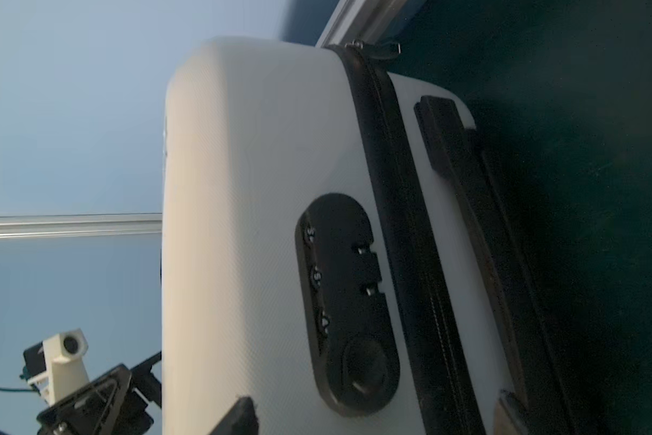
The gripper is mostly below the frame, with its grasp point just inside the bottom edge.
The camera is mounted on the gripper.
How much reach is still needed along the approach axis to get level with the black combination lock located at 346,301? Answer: Approximately 5.1 cm.
